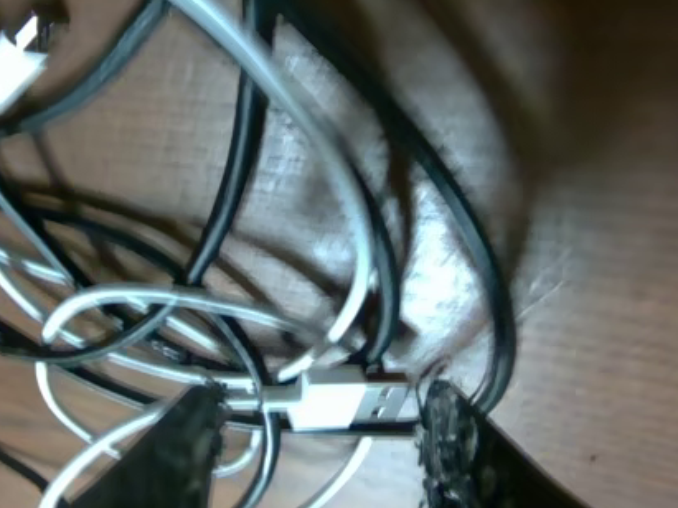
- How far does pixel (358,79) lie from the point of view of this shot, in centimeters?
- Its depth is about 8.7 cm.
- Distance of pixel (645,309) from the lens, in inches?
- The depth is 4.1 in.
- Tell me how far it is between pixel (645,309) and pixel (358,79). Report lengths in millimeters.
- I get 69 mm.
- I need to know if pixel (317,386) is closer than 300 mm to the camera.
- Yes
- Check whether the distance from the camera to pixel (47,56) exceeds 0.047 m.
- Yes
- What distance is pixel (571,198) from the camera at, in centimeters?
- About 9.5 cm.
